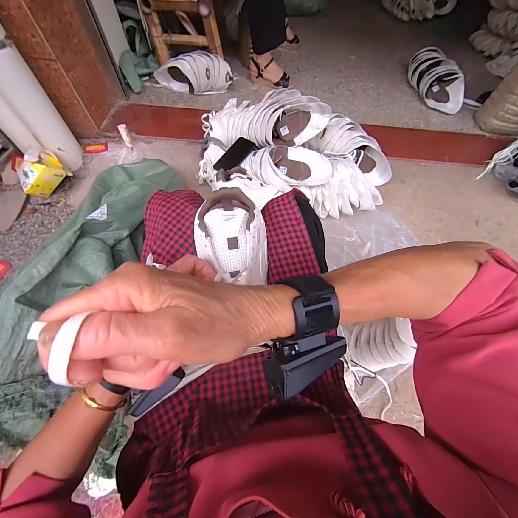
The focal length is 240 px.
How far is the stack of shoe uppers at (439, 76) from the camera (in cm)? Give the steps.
Opposite edges: (435, 47), (435, 111)
Real span ≈ 31.9 cm
Span in pixels = 111 − 47 = 64 px
Depth = focal length × real span ÷ span in pixels = 240 × 31.9 ÷ 64 = 119.6 cm
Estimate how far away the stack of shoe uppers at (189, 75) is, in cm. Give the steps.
Opposite edges: (153, 74), (233, 74)
Real span ≈ 35.7 cm
Span in pixels = 233 − 153 = 80 px
Depth = focal length × real span ÷ span in pixels = 240 × 35.7 ÷ 80 = 107.1 cm
